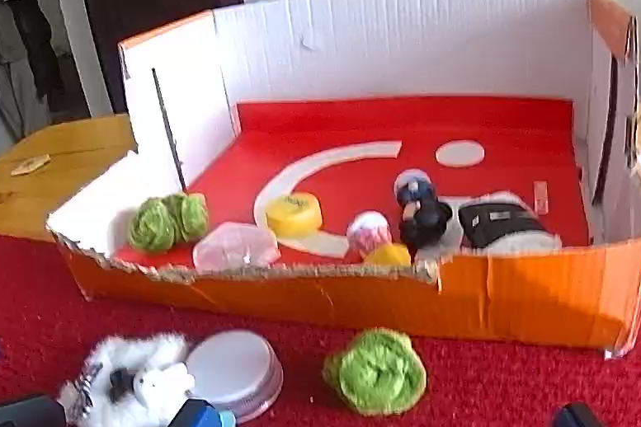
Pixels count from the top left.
the green fuzzy scrunchie at column 379, row 378 - width (inches): 1.1
the green yarn ball at column 155, row 233 depth (inches): 9.7
